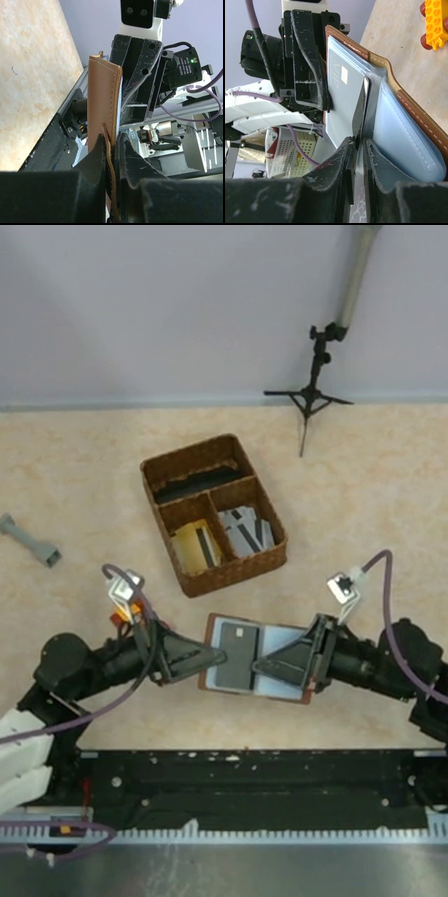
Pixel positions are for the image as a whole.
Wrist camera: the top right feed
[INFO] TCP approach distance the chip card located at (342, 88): 32 mm
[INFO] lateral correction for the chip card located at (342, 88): 12 mm left
